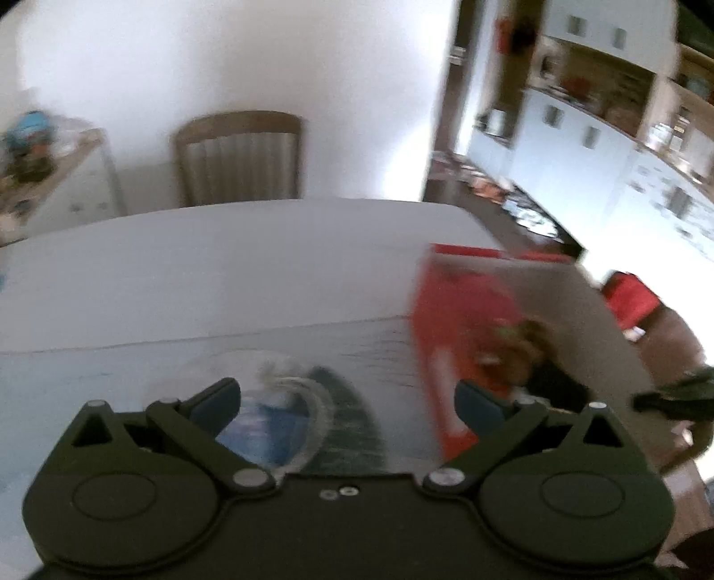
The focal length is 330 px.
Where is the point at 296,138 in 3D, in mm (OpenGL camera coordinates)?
(-182, 545, -996)

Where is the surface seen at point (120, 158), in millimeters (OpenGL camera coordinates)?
(-864, 545, -935)

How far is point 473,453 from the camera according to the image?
68mm

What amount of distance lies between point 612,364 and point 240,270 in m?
0.483

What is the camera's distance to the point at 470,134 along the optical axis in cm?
263.3

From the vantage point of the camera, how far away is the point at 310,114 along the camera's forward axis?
3.464 feet

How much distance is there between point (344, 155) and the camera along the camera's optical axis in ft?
3.975

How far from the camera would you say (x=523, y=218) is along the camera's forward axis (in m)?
2.135

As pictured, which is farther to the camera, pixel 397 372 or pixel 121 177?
pixel 121 177

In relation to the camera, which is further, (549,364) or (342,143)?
(342,143)

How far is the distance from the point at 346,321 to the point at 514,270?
0.210 metres

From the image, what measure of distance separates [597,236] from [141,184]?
2384 mm

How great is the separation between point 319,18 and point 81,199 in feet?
3.160

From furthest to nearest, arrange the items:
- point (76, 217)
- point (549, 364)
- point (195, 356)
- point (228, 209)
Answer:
point (76, 217) → point (228, 209) → point (195, 356) → point (549, 364)

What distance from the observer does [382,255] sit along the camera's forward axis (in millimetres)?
485

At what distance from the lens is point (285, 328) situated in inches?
14.73

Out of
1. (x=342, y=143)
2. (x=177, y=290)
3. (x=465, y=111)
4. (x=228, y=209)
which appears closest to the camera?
(x=177, y=290)

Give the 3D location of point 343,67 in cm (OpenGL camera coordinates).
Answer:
(-2.5, 82.3, -94.8)

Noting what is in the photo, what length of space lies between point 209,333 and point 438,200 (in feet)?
7.247

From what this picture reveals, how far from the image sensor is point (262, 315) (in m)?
0.384

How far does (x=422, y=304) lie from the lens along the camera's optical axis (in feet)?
1.113

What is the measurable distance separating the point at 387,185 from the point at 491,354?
1.194 metres

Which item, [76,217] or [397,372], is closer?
[397,372]
